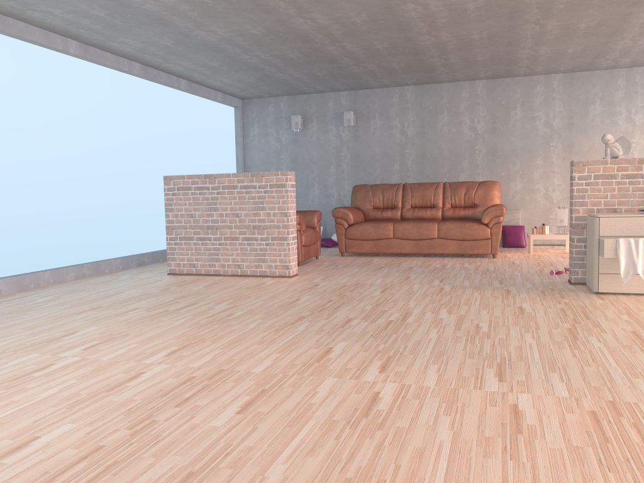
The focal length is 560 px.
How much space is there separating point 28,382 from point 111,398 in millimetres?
510

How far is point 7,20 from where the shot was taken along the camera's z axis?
16.4 ft

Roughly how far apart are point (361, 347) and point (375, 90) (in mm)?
6556

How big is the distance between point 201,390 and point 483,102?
7.17 meters

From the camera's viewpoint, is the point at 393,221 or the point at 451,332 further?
the point at 393,221

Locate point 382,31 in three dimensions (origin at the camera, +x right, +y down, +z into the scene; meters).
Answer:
(0.61, -2.15, 5.69)

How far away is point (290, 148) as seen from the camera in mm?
9301

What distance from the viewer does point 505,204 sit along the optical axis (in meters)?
8.34

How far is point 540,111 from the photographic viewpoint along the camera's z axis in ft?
26.5

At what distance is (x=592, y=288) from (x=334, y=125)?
5543mm

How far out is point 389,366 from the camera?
8.61 ft

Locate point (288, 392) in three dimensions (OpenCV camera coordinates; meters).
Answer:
(-0.14, 0.62, 2.30)

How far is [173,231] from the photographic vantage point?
5.91 metres

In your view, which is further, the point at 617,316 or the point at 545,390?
the point at 617,316

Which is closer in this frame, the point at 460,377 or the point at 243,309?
the point at 460,377

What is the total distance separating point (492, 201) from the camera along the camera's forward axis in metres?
7.40

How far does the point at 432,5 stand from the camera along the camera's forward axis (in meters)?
4.95

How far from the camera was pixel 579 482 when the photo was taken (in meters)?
1.54

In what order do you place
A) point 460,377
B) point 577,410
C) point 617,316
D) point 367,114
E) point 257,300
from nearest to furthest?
point 577,410 → point 460,377 → point 617,316 → point 257,300 → point 367,114

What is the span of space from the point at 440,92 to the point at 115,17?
503 centimetres

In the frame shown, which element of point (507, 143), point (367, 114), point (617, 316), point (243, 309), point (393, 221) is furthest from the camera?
point (367, 114)

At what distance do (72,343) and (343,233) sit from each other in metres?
4.54

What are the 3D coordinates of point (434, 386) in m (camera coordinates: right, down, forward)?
(0.47, 0.61, 2.34)
